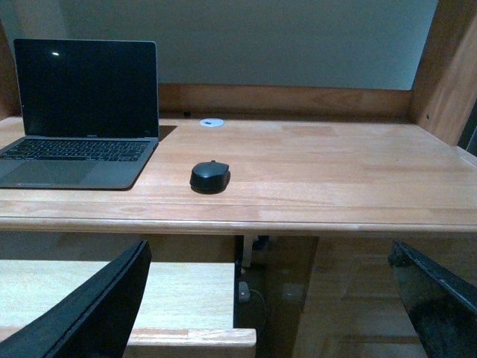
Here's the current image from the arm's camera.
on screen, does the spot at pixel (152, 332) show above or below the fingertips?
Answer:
In the picture, the spot at pixel (152, 332) is below the fingertips.
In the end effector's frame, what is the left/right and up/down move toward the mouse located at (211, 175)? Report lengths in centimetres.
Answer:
It's 5.1 cm left and 14.5 cm down in the gripper's frame.
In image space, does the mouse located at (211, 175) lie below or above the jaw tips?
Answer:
The mouse located at (211, 175) appears above the jaw tips in the image.
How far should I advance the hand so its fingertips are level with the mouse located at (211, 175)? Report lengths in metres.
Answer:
About 0.316 m.
